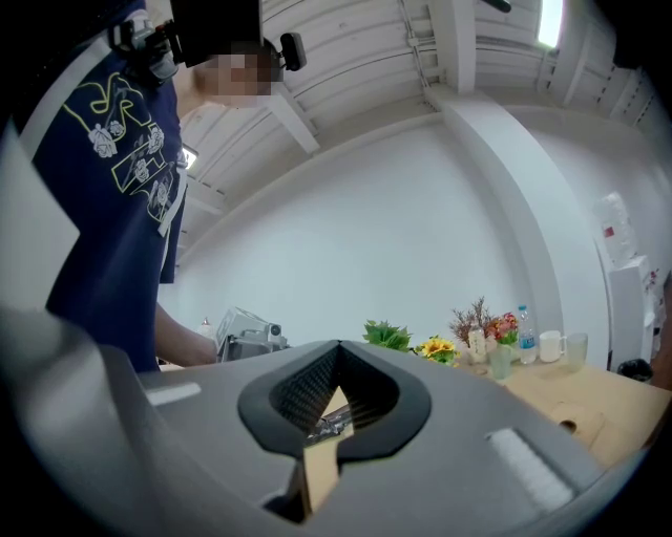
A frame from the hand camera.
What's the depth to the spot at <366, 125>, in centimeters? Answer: about 136.4 centimeters
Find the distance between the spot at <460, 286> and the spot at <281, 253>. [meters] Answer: about 1.575 meters
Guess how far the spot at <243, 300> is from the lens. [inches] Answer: about 68.0 inches
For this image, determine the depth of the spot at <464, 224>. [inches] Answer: about 37.0 inches
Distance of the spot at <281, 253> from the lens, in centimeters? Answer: about 158.3 centimeters
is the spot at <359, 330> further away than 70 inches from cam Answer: no
